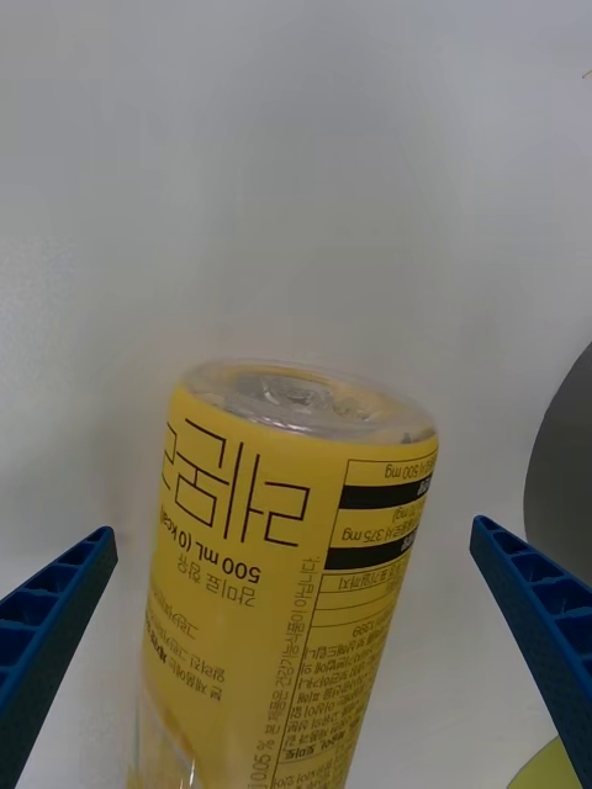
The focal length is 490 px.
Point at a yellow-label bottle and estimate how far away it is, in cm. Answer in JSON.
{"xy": [284, 538], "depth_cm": 9.1}
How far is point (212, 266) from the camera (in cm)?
13.2
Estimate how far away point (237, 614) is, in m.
0.10
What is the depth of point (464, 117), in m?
0.14
